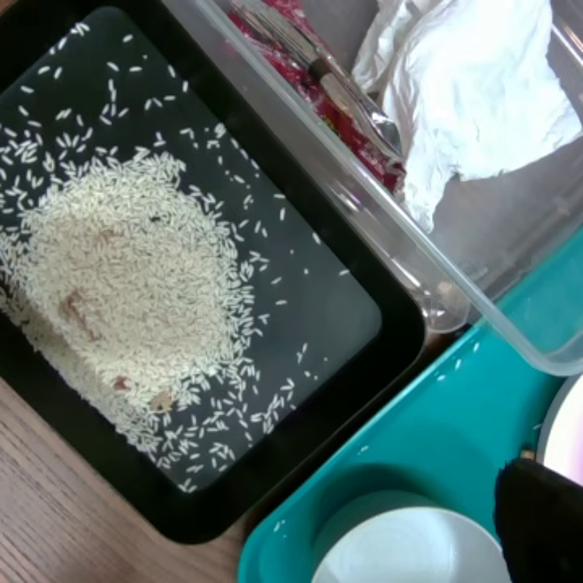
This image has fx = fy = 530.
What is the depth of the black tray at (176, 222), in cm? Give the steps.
Physical size: about 20.4 cm
Endpoints: (3, 376), (273, 137)
Apparent size = sqrt((273 - 3)^2 + (376 - 137)^2) = 361 px
Distance from the camera = focal length * physical size / apparent size = 530 * 20.4 / 361 = 30.0 cm
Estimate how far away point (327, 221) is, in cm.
31.1
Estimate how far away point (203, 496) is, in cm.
32.6
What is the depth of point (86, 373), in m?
0.311
